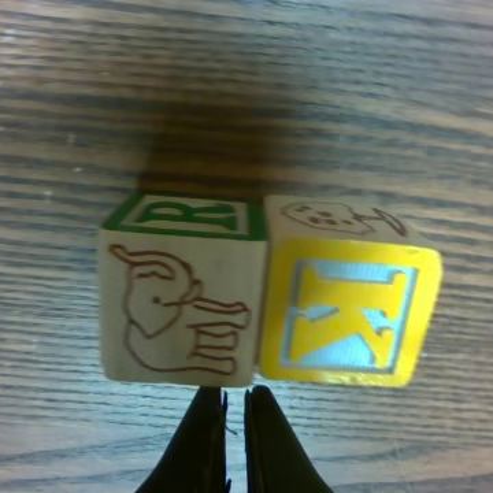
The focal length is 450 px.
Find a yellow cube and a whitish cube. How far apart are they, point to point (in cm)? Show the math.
Yellow cube: at (352, 312), depth ~ 8.0 cm
Whitish cube: at (182, 304), depth ~ 7.9 cm
Gap across the image ~ 3.0 cm
Depth gap = 8.0 - 7.9 = 0.1 cm
Distance = sqrt(gap across the image**2 + depth gap**2) = sqrt(3.0**2 + 0.1**2) = 3.0 cm
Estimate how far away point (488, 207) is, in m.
0.106
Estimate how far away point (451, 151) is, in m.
0.101
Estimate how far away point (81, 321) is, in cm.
11.4
